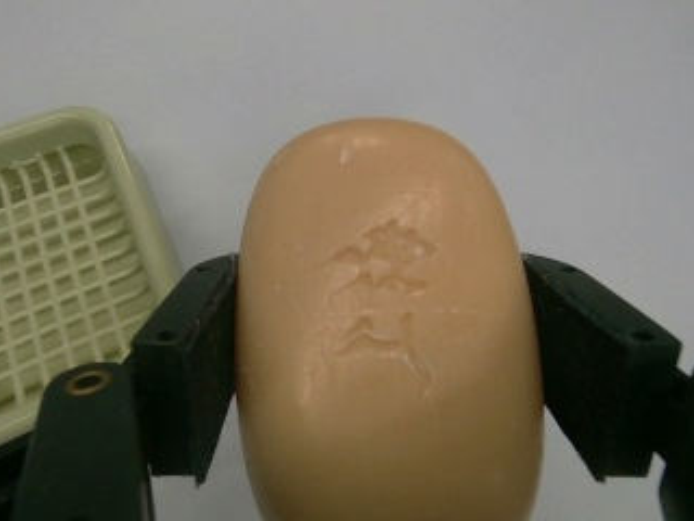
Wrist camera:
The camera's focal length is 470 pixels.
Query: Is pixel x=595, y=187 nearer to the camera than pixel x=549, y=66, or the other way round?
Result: Pixel x=595, y=187
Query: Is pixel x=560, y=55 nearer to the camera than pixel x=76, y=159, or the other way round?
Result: Pixel x=76, y=159
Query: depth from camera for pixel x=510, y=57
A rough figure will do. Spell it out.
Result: Twenty-six centimetres
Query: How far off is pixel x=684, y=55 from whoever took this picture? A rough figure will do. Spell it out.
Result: Twenty-six centimetres
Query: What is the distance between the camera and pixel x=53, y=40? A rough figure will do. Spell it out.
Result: Twenty-five centimetres
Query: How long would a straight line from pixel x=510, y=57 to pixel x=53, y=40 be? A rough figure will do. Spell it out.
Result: Twenty-five centimetres
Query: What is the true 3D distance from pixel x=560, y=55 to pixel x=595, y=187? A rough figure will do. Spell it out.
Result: Nine centimetres
